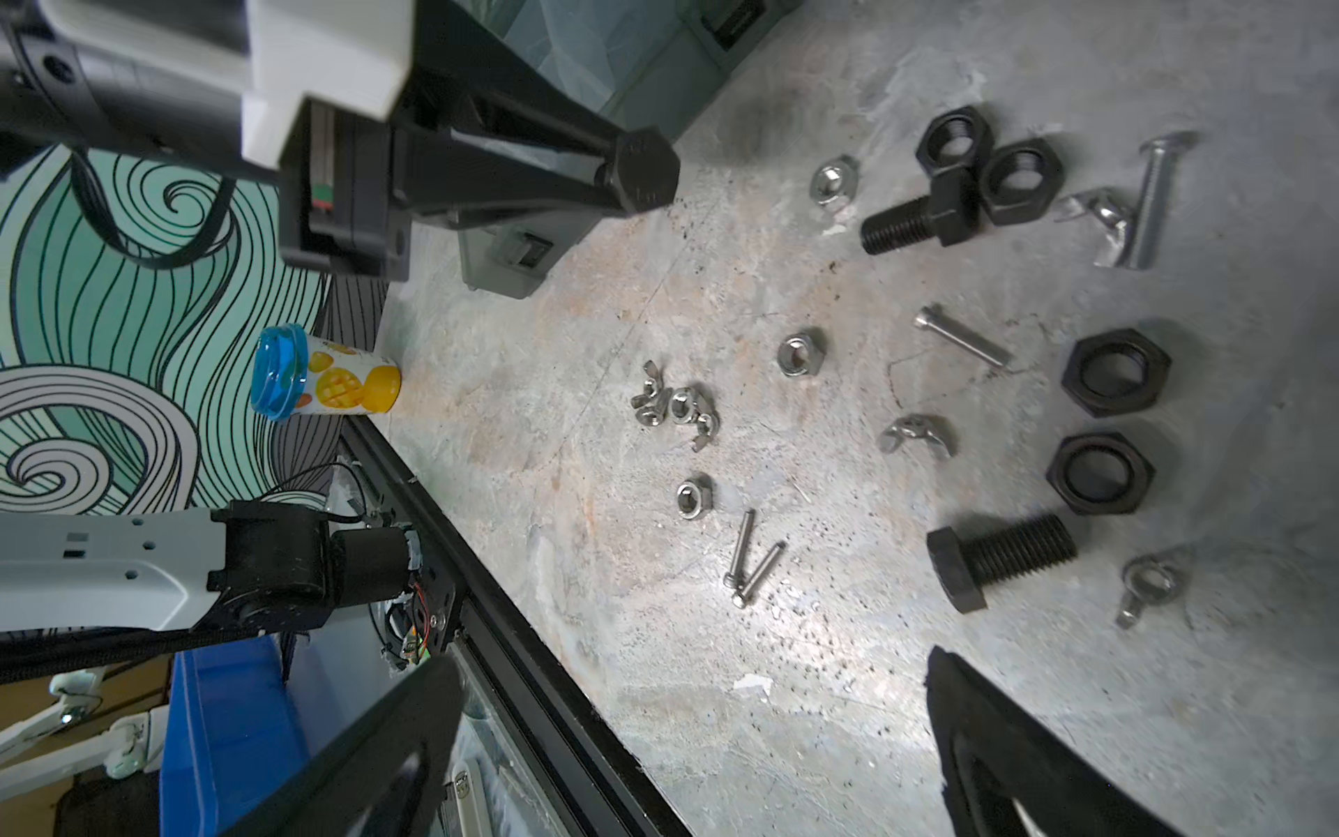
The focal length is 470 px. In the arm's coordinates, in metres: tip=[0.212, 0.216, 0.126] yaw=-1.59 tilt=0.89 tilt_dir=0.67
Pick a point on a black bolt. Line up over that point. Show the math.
Black bolt: at (1034, 545)
Going straight down, the gripper lands at: (873, 595)
Error right in the image ≈ 0.056 m
Error up in the image ≈ 0.022 m
Image right, in the arm's axes = (cos(yaw), sin(yaw)) = (cos(-1.59), sin(-1.59)) = (-0.019, -1.000)
Image up, in the arm's axes = (-sin(yaw), cos(yaw)) = (1.000, -0.019)
Move = error right × image right + error up × image up = 0.056 × (-0.019, -1.000) + 0.022 × (1.000, -0.019) = (0.021, -0.056) m
New position = tip + move = (0.212, 0.216) + (0.021, -0.056) = (0.233, 0.160) m
Length of the move = √(0.021² + (-0.056)²) = 0.060 m
Lined up to begin with (within 0.02 m)? 0.060 ≥ 0.02, so no
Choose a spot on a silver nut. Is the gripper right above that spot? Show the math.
Silver nut: at (797, 356)
Going straight down, the gripper lands at: (873, 595)
Error right in the image ≈ -0.027 m
Error up in the image ≈ 0.100 m
Image right, in the arm's axes = (cos(yaw), sin(yaw)) = (cos(-1.59), sin(-1.59)) = (-0.019, -1.000)
Image up, in the arm's axes = (-sin(yaw), cos(yaw)) = (1.000, -0.019)
Move = error right × image right + error up × image up = -0.027 × (-0.019, -1.000) + 0.100 × (1.000, -0.019) = (0.101, 0.025) m
New position = tip + move = (0.212, 0.216) + (0.101, 0.025) = (0.313, 0.241) m
Length of the move = √(0.101² + 0.025²) = 0.104 m
Lined up (within 0.02 m)? 0.104 ≥ 0.02, so no
